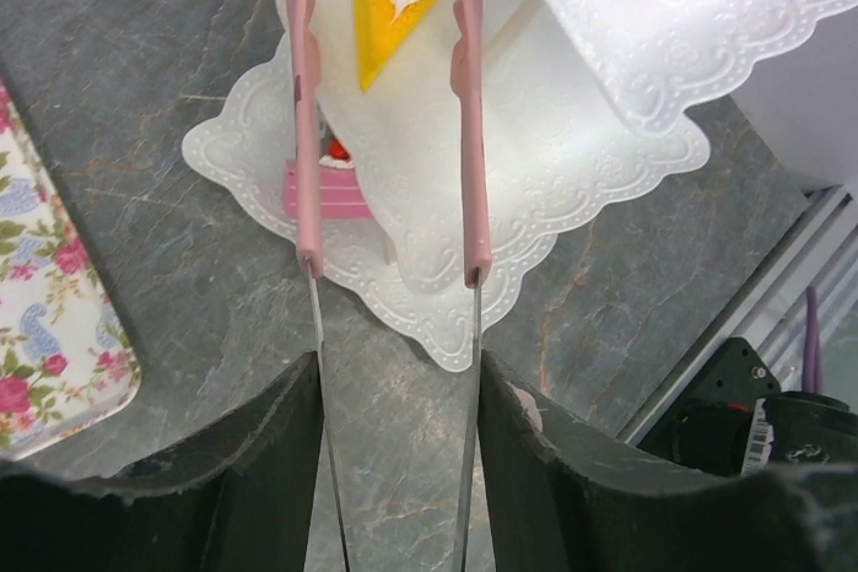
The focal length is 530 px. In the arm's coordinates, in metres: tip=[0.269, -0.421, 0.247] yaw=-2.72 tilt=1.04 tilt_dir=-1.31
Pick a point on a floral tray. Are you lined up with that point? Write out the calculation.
Floral tray: pixel (9, 362)
Where the gripper would land if lowered straight down: (318, 368)
Error right in the picture ≈ -0.187 m
Error up in the picture ≈ 0.005 m
Picture right, in the arm's axes = (cos(yaw), sin(yaw)) = (cos(-2.72), sin(-2.72)) = (-0.912, -0.409)
Picture up, in the arm's axes = (-sin(yaw), cos(yaw)) = (0.409, -0.912)
Move = error right · picture right + error up · picture up = -0.187 · (-0.912, -0.409) + 0.005 · (0.409, -0.912) = (0.173, 0.072) m
Target = tip + move = (0.269, -0.421) + (0.173, 0.072) = (0.442, -0.349) m
Distance to move = √(0.173² + 0.072²) = 0.187 m
Lined up (within 0.02 m)? 0.187 ≥ 0.02, so no
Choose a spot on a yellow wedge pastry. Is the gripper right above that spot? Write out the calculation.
Yellow wedge pastry: pixel (381, 31)
Where the gripper would land if lowered straight down: (318, 368)
Error right in the picture ≈ 0.011 m
Error up in the picture ≈ 0.151 m
Picture right, in the arm's axes = (cos(yaw), sin(yaw)) = (cos(-2.72), sin(-2.72)) = (-0.912, -0.409)
Picture up, in the arm's axes = (-sin(yaw), cos(yaw)) = (0.409, -0.912)
Move = error right · picture right + error up · picture up = 0.011 · (-0.912, -0.409) + 0.151 · (0.409, -0.912) = (0.052, -0.142) m
Target = tip + move = (0.269, -0.421) + (0.052, -0.142) = (0.321, -0.563) m
Distance to move = √(0.052² + (-0.142)²) = 0.151 m
Lined up (within 0.02 m)? 0.151 ≥ 0.02, so no
